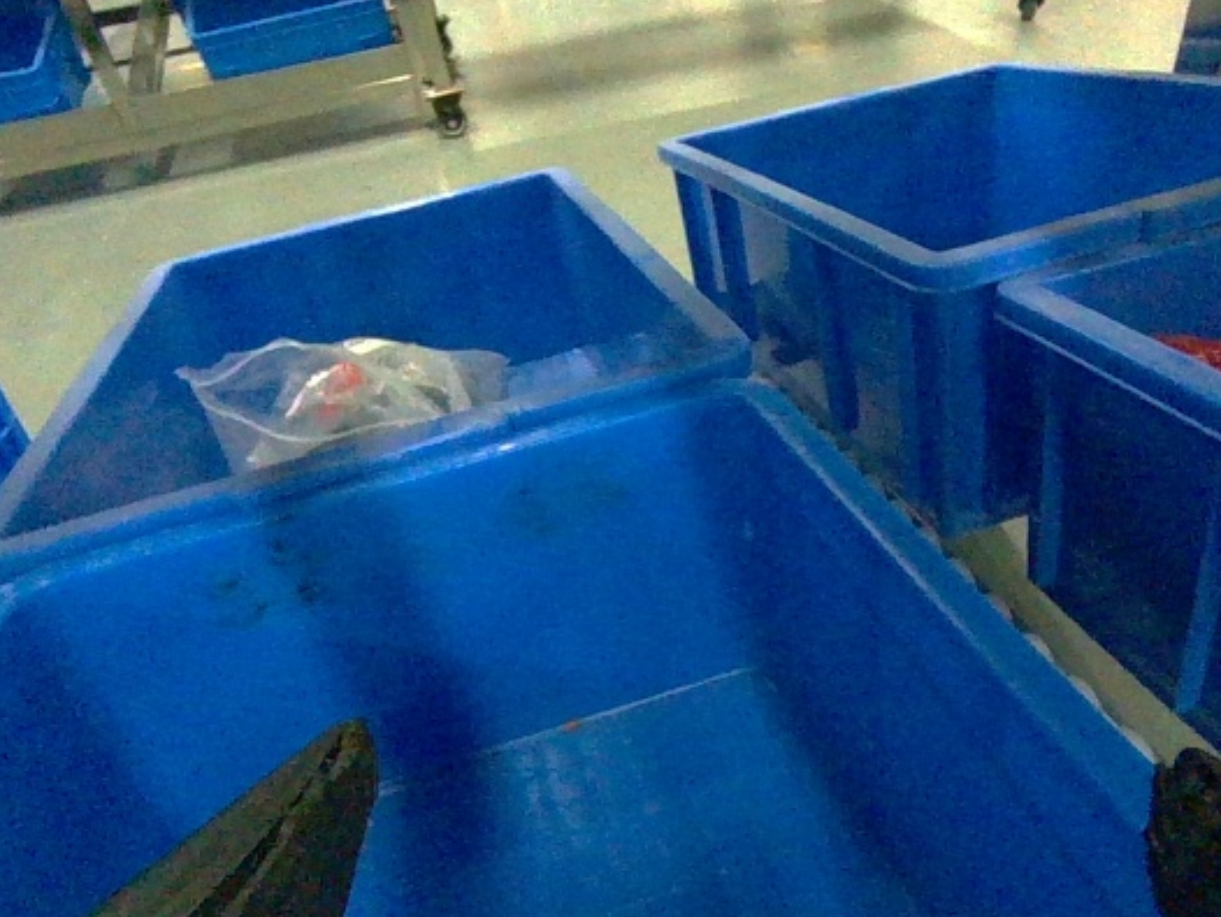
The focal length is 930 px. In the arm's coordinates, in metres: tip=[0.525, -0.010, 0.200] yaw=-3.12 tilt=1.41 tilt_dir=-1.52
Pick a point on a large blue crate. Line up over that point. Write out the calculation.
Large blue crate: pixel (1203, 509)
Going straight down, the gripper lands: below the image
Offset right in the image ≈ 0.188 m
Offset up in the image ≈ 0.225 m
Image right, in the arm's axes = (cos(yaw), sin(yaw)) = (cos(-3.12), sin(-3.12)) = (-1.000, -0.022)
Image up, in the arm's axes = (-sin(yaw), cos(yaw)) = (0.022, -1.000)
Move = offset right * image right + offset up * image up = 0.188 * (-1.000, -0.022) + 0.225 * (0.022, -1.000) = (-0.183, -0.229) m
New position = tip + move = (0.525, -0.010) + (-0.183, -0.229) = (0.342, -0.239) m
Distance to move = sqrt((-0.183)^2 + (-0.229)^2) = 0.293 m
Lined up before the move (within 0.02 m)? 0.293 >= 0.02, so no
